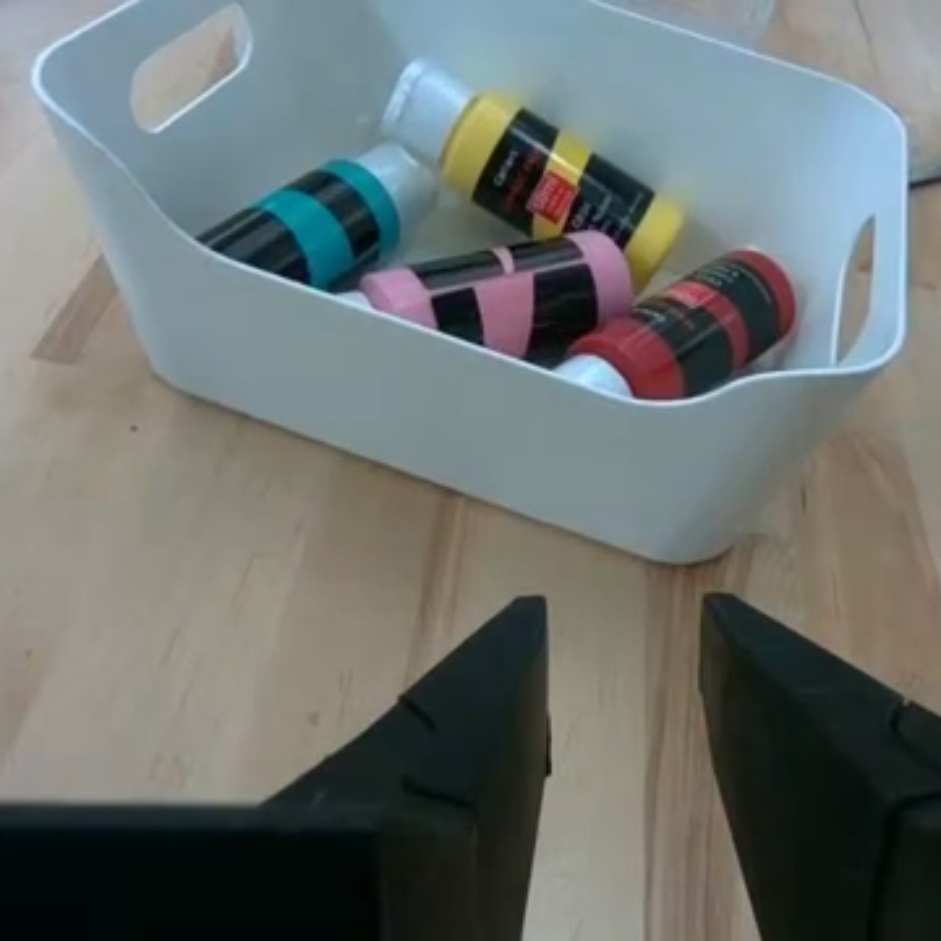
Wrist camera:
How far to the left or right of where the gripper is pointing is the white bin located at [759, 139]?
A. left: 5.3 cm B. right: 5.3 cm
B. right: 5.3 cm

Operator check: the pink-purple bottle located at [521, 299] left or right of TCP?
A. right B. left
B. left

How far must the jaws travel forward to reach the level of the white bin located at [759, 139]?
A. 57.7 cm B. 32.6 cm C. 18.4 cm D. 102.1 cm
C. 18.4 cm

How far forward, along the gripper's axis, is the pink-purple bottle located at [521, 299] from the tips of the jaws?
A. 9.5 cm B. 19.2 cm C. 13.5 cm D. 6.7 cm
C. 13.5 cm

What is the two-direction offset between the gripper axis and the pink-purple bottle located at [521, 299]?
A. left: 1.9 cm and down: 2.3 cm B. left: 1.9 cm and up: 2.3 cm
B. left: 1.9 cm and up: 2.3 cm

